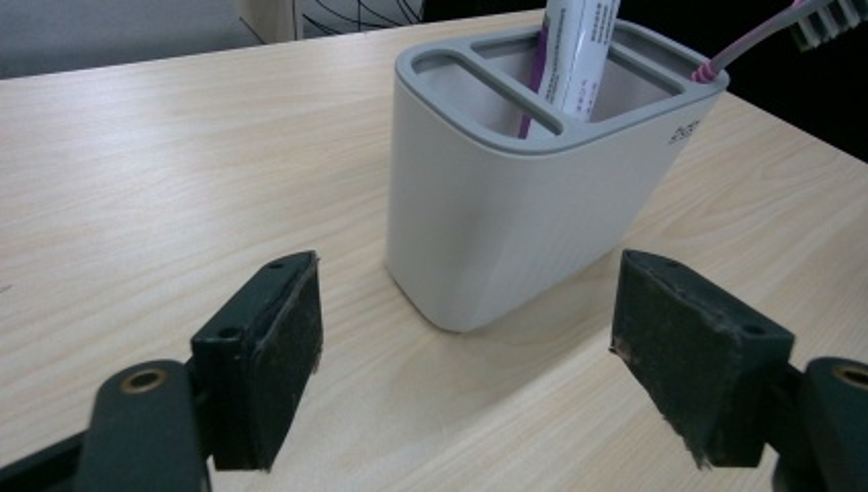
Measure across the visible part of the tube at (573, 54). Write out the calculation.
Actual size ~ 3.0 cm
Edges: (539, 46), (604, 62)
Size in pixels = sqrt((604 - 539)**2 + (62 - 46)**2) = 67 px
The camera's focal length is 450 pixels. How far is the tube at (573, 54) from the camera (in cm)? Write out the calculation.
Depth = focal length * actual size / size in pixels = 450 * 3.0 / 67 = 20.1 cm
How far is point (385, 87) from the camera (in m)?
0.38
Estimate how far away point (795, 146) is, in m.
0.42
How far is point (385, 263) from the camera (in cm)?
23.9
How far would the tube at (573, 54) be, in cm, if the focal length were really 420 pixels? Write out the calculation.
Depth = focal length * actual size / size in pixels = 420 * 3.0 / 67 = 18.8 cm
